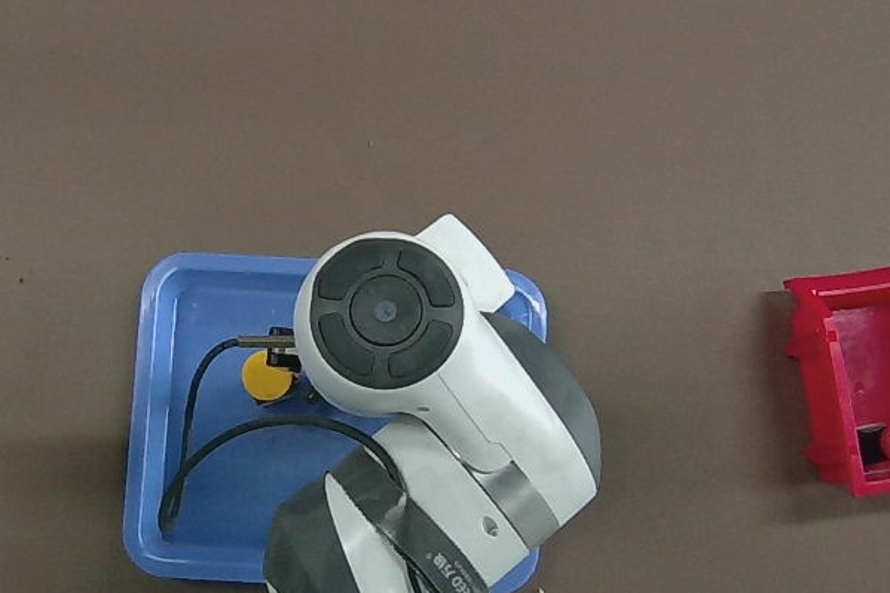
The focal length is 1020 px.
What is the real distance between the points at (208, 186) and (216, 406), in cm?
19.1
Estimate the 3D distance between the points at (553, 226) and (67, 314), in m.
0.423
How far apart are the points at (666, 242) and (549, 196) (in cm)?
10.8
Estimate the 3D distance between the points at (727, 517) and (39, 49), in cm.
71.1
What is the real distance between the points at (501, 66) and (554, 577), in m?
0.440
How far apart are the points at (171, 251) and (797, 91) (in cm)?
55.9
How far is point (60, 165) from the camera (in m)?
0.882
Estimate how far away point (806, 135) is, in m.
0.879
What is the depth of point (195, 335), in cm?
85.9
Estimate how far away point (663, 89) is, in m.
0.883
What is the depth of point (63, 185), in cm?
87.9
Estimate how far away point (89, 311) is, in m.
0.866
